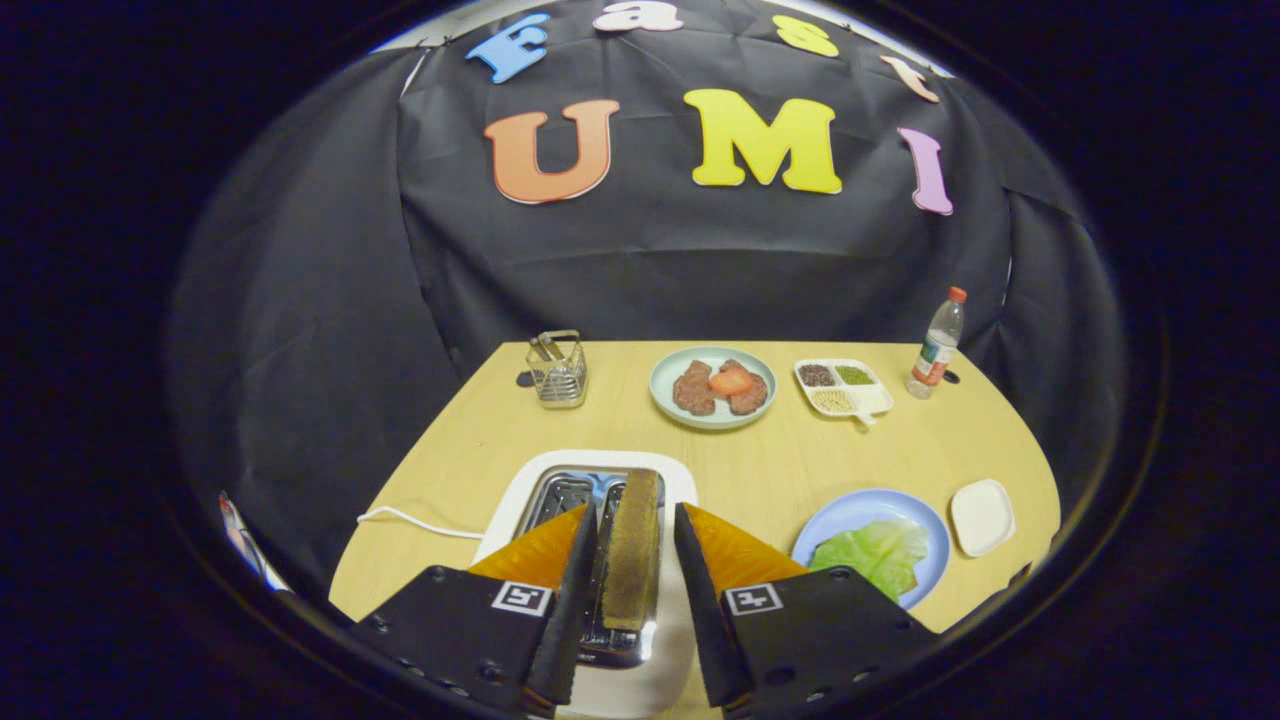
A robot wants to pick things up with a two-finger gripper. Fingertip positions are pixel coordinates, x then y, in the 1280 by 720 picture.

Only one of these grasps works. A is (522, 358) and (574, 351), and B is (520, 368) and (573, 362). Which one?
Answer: A

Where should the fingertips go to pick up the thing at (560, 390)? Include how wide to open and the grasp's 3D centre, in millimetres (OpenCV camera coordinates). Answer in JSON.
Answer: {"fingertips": [[524, 356], [564, 352]], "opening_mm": 65, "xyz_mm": [-157, -20, 465]}

